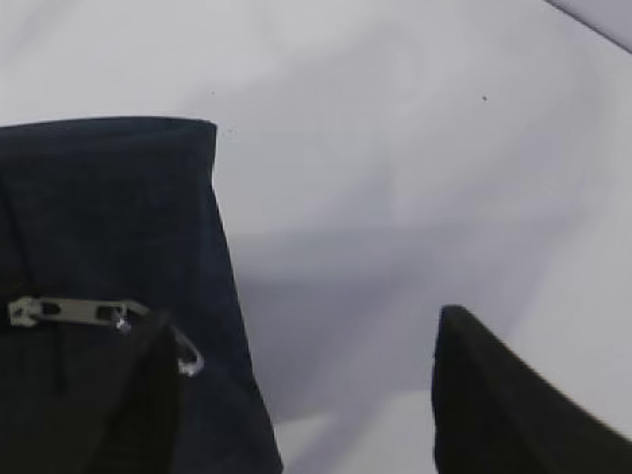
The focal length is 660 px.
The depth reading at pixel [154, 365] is 103 millimeters.
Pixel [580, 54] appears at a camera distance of 329 millimeters.
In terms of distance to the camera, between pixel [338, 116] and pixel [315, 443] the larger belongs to pixel [338, 116].
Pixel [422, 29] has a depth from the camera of 371 millimeters.
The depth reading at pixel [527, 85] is 334 millimeters.
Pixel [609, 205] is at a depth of 297 millimeters.
